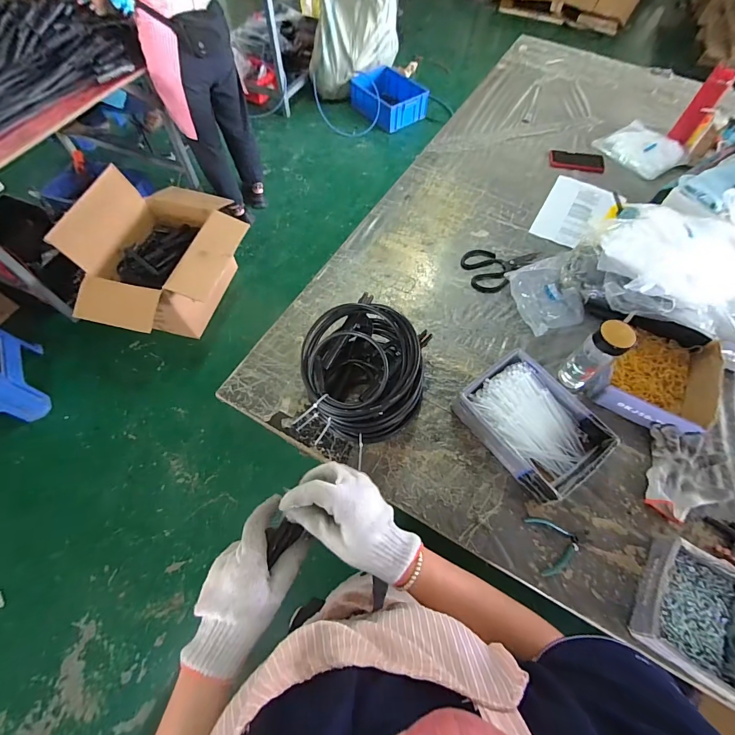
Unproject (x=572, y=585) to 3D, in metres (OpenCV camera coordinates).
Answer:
(0.349, 0.371, 0.625)

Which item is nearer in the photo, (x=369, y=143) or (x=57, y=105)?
(x=57, y=105)

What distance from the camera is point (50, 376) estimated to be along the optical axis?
1.624 m

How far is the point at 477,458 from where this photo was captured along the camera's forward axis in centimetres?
73.2

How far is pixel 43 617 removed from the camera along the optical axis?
47.80 inches

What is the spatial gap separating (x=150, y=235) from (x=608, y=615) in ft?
6.771

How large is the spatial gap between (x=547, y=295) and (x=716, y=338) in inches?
13.84

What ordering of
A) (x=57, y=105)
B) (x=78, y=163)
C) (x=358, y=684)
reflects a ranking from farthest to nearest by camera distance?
(x=78, y=163) > (x=57, y=105) > (x=358, y=684)

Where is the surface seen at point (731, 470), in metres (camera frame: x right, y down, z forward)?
(0.702, 0.198, 0.708)

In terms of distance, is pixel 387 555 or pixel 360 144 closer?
pixel 387 555

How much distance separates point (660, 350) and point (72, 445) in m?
2.028

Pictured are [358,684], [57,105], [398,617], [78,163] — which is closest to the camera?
[358,684]

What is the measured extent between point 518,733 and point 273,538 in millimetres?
271

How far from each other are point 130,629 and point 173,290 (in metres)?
1.191

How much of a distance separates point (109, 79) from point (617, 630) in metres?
2.192

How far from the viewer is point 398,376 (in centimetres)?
69.3

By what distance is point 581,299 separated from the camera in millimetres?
878

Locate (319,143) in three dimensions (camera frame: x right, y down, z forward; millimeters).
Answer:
(-326, -1520, 2496)

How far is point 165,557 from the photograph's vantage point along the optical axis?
1293 millimetres

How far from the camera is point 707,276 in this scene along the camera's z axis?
2.765 ft

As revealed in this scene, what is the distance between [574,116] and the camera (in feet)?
4.198

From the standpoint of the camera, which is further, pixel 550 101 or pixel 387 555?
pixel 550 101

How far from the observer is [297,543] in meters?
0.404
